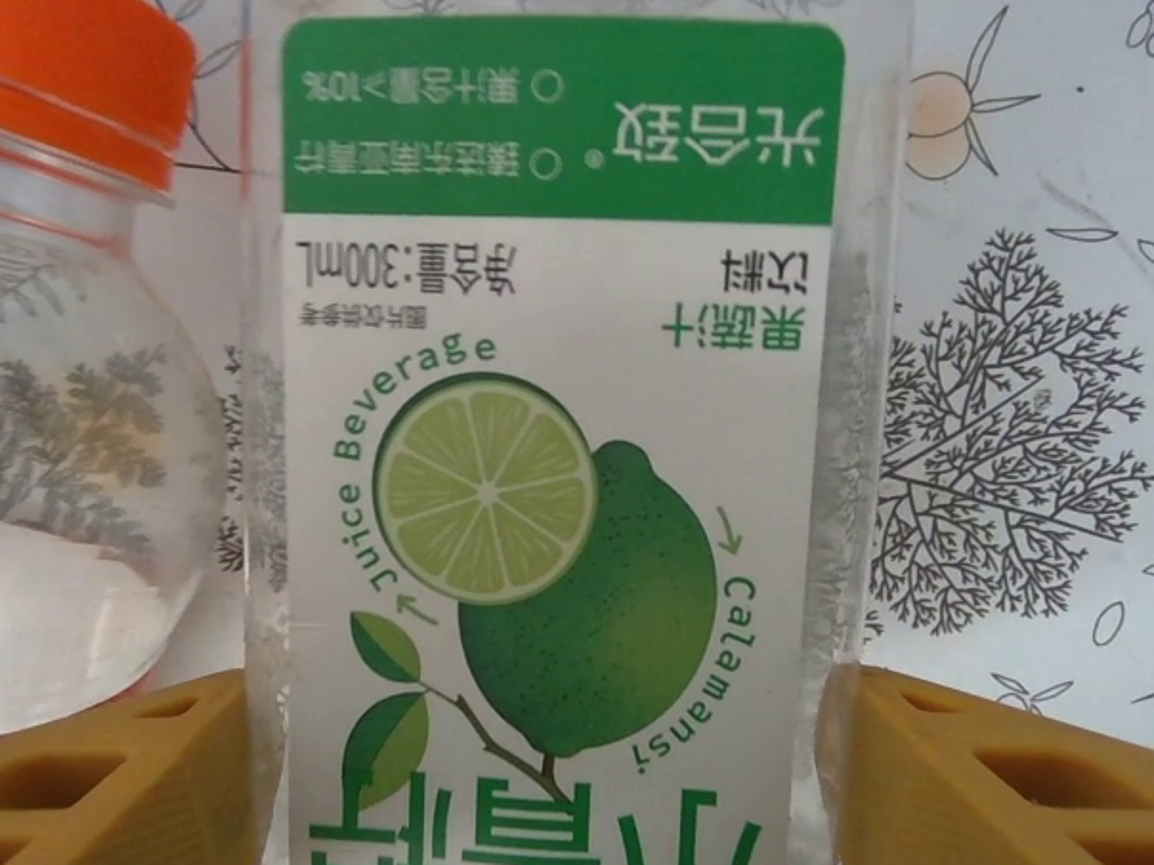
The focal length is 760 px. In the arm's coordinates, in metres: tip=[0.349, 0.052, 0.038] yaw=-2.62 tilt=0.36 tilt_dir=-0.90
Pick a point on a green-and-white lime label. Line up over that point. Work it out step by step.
Green-and-white lime label: at (562, 359)
Going straight down, the gripper lands at: (549, 708)
Offset right in the image ≈ 0.002 m
Offset up in the image ≈ 0.043 m
Image right, in the arm's axes = (cos(yaw), sin(yaw)) = (cos(-2.62), sin(-2.62)) = (-0.867, -0.498)
Image up, in the arm's axes = (-sin(yaw), cos(yaw)) = (0.498, -0.867)
Move = offset right × image right + offset up × image up = 0.002 × (-0.867, -0.498) + 0.043 × (0.498, -0.867) = (0.020, -0.038) m
New position = tip + move = (0.349, 0.052) + (0.020, -0.038) = (0.369, 0.014) m
Length of the move = √(0.020² + (-0.038)²) = 0.043 m
Already lined up (within 0.02 m)? 0.043 ≥ 0.02, so no
